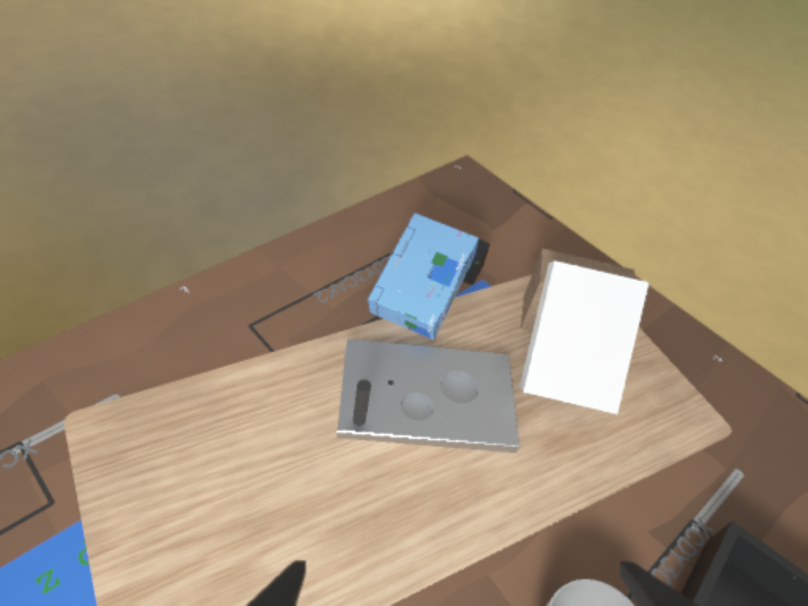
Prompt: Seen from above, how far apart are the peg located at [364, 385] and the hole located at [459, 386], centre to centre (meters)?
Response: 0.084

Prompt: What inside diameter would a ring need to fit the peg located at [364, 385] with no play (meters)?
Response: 0.010

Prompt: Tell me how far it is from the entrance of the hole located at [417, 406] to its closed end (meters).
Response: 0.007

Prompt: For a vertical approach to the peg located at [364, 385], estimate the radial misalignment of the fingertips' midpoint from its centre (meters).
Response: 0.194

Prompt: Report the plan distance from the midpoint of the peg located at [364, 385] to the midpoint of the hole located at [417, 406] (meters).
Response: 0.045

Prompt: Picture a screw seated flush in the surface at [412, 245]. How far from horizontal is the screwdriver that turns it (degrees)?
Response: 70

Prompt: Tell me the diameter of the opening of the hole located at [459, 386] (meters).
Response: 0.030

